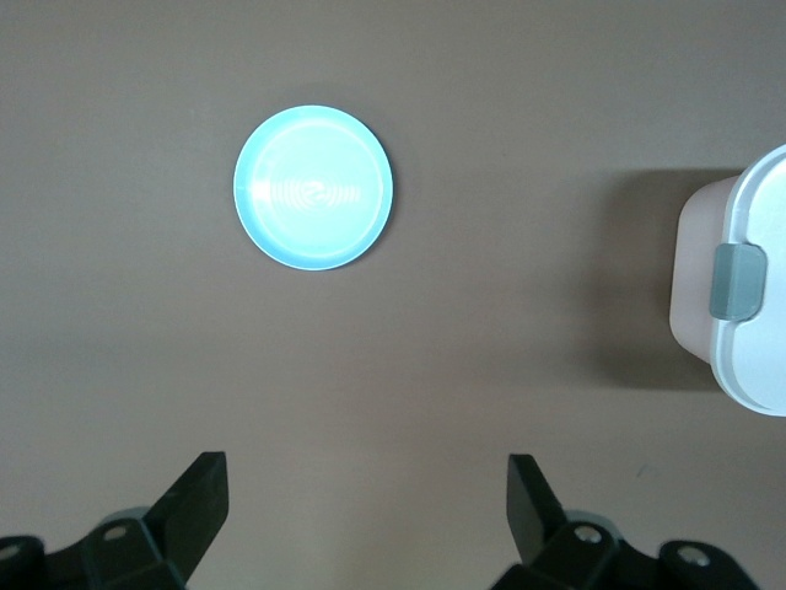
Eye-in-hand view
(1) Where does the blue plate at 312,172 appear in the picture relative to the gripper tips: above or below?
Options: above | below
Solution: above
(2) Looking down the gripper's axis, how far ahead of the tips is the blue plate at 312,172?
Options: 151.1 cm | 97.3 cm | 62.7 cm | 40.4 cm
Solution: 40.4 cm
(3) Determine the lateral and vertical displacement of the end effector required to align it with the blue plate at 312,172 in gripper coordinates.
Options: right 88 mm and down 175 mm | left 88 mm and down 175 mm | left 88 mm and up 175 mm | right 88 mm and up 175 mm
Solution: left 88 mm and up 175 mm
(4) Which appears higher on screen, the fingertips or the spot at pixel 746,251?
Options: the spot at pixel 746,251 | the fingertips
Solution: the spot at pixel 746,251
